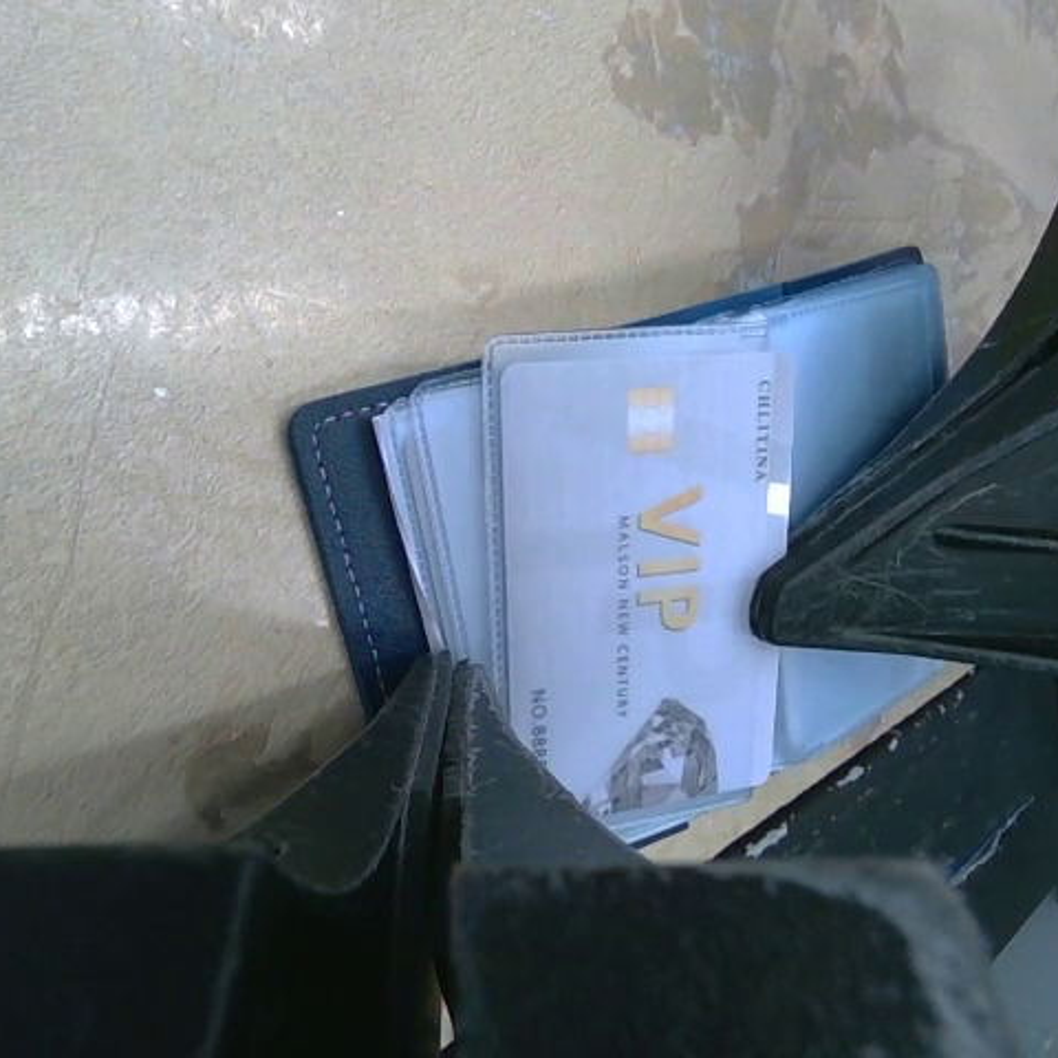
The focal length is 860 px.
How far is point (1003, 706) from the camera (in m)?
0.318
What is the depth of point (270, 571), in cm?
13.4
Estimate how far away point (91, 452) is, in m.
0.117
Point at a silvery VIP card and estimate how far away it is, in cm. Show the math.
Location: (644, 463)
Opposite edges: (641, 358), (655, 810)
Size in pixels = sqrt((655 - 641)^2 + (810 - 358)^2) = 452 px
Actual size ≈ 8.5 cm
Depth = focal length * actual size / size in pixels = 860 * 8.5 / 452 = 16.2 cm
